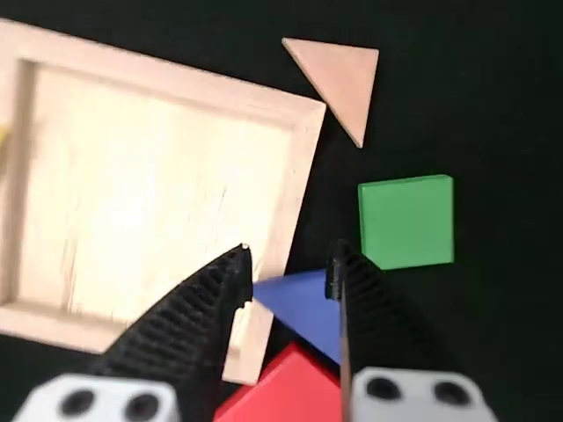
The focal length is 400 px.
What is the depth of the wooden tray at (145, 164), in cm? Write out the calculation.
Actual size ≈ 12.7 cm
Edge pixels: (91, 351), (163, 60)
Size in pixels = √((163 - 91)² + (351 - 60)²) = 300 px
Depth = focal length × actual size / size in pixels = 400 × 12.7 / 300 = 16.9 cm
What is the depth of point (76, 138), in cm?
15.7
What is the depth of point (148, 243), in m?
0.167
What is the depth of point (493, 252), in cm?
17.2
